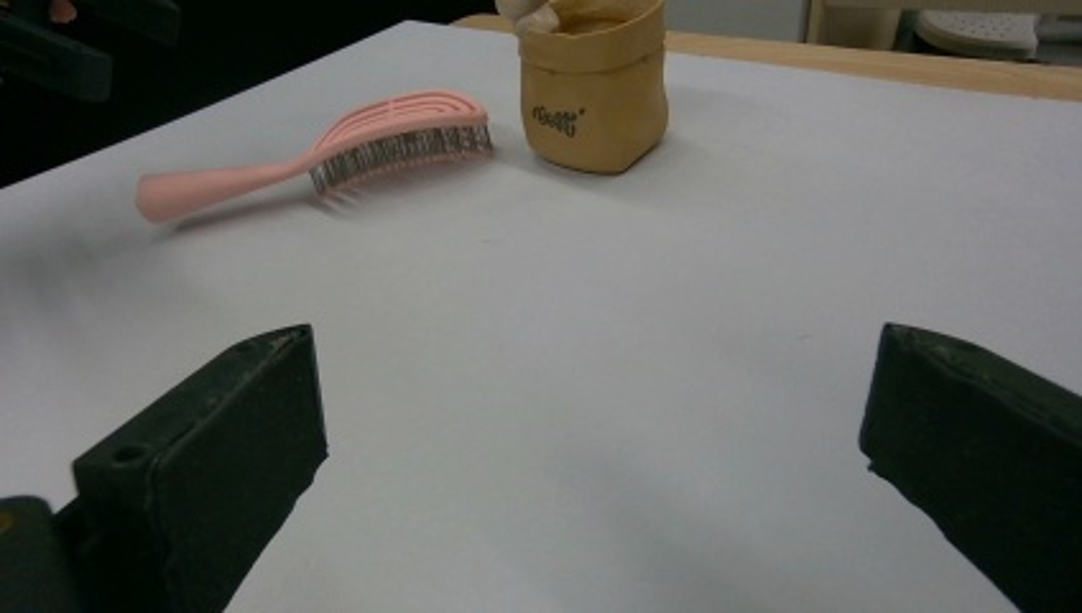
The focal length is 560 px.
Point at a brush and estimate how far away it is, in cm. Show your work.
Location: (384, 136)
Opposite edges: (135, 203), (487, 114)
Apparent size = √((487 - 135)² + (203 - 114)²) = 363 px
Actual size ≈ 22.6 cm
Distance from the camera = focal length × actual size / apparent size = 560 × 22.6 / 363 = 34.9 cm
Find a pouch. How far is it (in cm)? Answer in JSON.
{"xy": [593, 88], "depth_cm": 27.8}
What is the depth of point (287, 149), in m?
0.43
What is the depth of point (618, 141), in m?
0.30
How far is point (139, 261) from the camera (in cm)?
33.6
